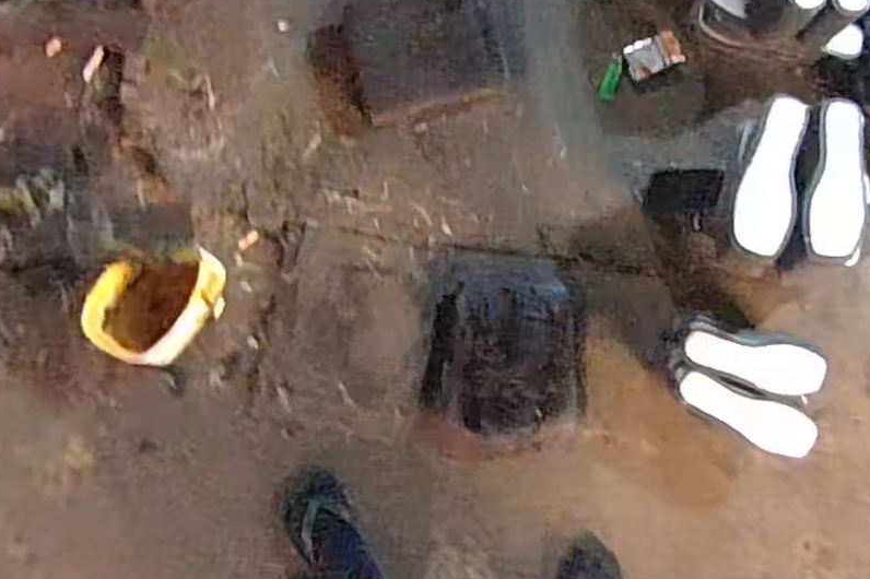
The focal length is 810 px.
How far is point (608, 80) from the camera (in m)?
1.477
